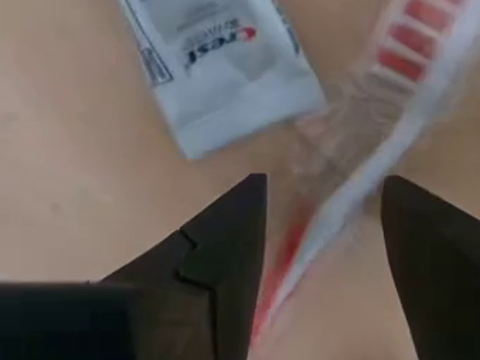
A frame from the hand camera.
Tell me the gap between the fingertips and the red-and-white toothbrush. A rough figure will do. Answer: 5 centimetres
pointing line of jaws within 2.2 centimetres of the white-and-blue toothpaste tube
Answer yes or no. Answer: No
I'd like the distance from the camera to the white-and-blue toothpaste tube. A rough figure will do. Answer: 10 centimetres
